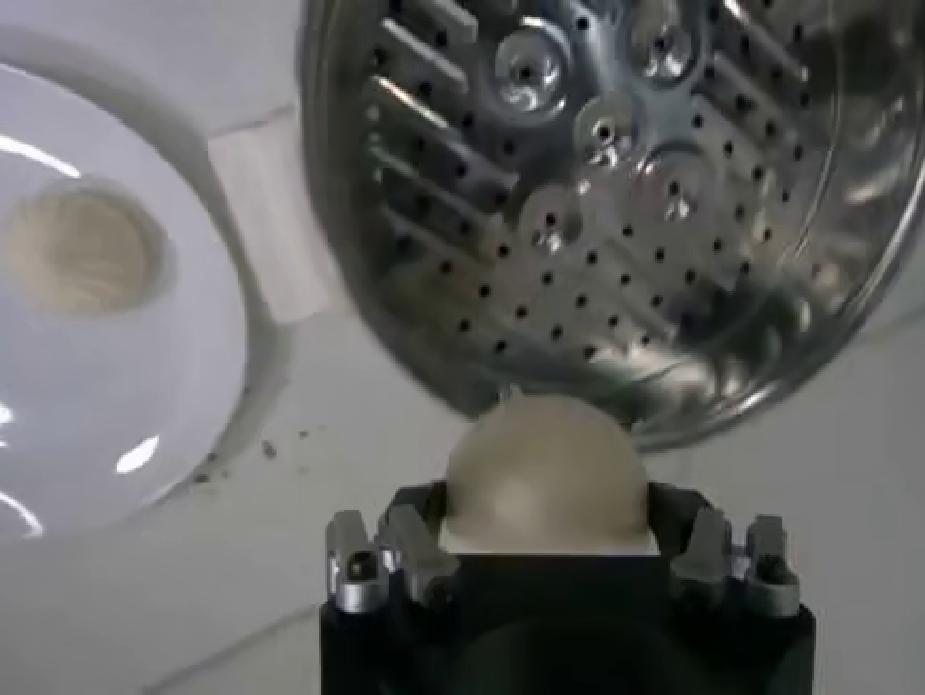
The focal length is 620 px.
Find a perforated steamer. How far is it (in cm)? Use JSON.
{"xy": [661, 172], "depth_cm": 32.6}
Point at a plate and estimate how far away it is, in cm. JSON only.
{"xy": [19, 405], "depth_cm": 43.5}
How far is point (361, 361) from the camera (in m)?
0.481
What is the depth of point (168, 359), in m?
0.443
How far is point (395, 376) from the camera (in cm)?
49.1
